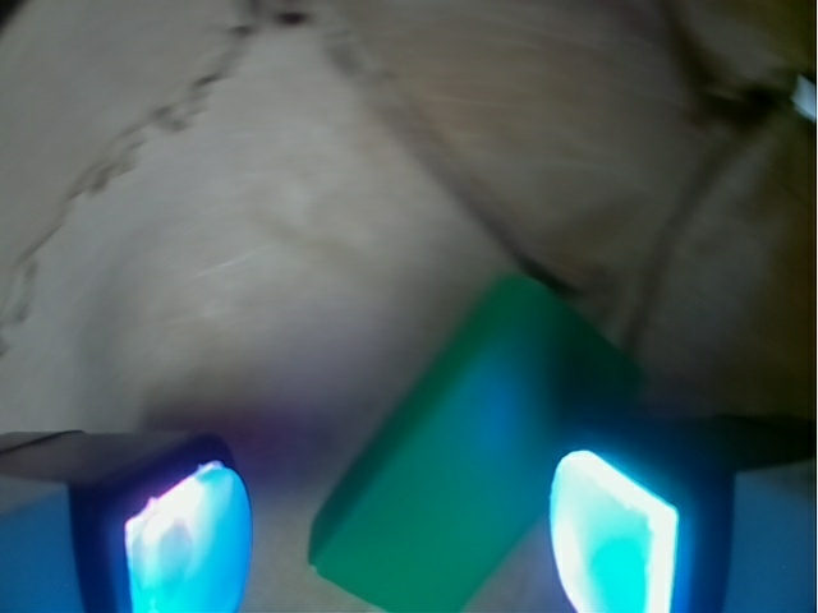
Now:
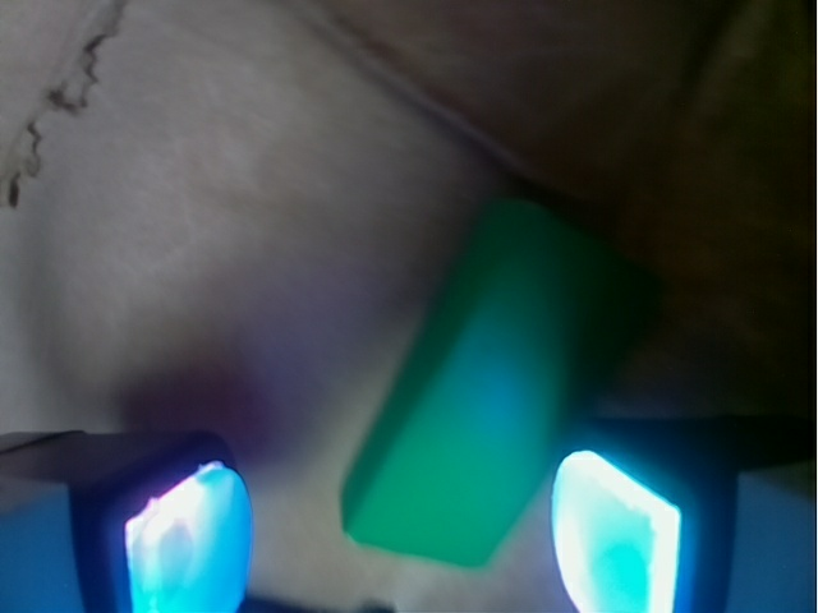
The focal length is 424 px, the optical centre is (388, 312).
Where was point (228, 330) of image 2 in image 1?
[249, 341]
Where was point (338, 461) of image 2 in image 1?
[317, 489]
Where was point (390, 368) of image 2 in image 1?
[385, 408]
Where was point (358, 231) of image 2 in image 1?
[383, 279]
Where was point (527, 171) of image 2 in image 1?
[536, 257]
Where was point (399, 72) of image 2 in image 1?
[443, 157]
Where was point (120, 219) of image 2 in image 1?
[185, 225]
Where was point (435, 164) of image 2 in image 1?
[459, 236]
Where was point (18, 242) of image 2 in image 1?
[90, 224]
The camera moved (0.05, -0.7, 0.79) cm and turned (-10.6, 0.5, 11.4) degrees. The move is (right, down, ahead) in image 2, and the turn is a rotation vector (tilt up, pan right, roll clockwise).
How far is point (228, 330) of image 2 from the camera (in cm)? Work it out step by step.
In image 1: (249, 341)
Lens distortion: small
With the camera's turn undone = (249, 341) rotated by (10.6, -0.5, -11.4) degrees = (246, 290)
Parallax in y = 290 - 330 = -40 px
Pixels from centre = 290 - 312 = -22 px
Depth = (focal length * move down - pixels from centre * move ahead) / parallax = (424 * (-0.7) - (-22) * 0.79) / (-40) = (-296.8 - (-17.38)) / (-40) = -279.42 / (-40) = 7.0 cm
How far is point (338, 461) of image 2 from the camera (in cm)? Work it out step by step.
In image 1: (317, 489)
Lens distortion: small
With the camera's turn undone = (317, 489) rotated by (10.6, -0.5, -11.4) degrees = (344, 413)
Parallax in y = 413 - 461 = -48 px
Pixels from centre = 413 - 312 = 101 px
Depth = (focal length * move down - pixels from centre * move ahead) / parallax = (424 * (-0.7) - 101 * 0.79) / (-48) = (-296.8 - 79.79) / (-48) = -376.59 / (-48) = 7.8 cm
